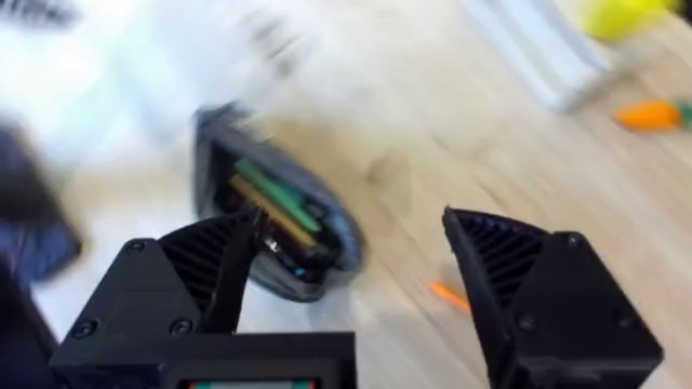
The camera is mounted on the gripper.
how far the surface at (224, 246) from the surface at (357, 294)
about 0.277 m
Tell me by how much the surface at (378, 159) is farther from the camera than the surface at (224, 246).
about 0.294 m
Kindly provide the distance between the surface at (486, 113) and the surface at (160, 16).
about 0.431 m
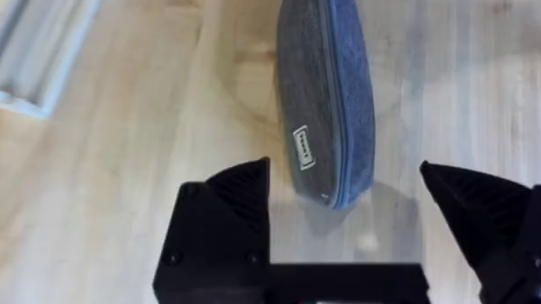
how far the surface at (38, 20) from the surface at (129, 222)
about 0.233 m
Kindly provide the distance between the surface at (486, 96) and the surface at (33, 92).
about 0.485 m
